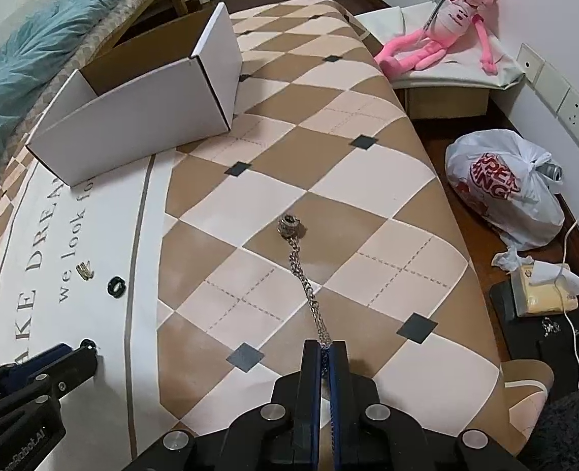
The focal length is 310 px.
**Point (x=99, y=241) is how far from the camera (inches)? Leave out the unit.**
8.0

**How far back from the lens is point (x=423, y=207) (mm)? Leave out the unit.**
160

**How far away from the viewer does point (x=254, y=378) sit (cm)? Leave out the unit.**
13.7

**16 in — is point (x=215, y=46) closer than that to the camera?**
Yes.

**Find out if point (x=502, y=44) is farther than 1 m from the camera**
No.

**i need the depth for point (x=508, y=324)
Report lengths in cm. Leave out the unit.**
46.8

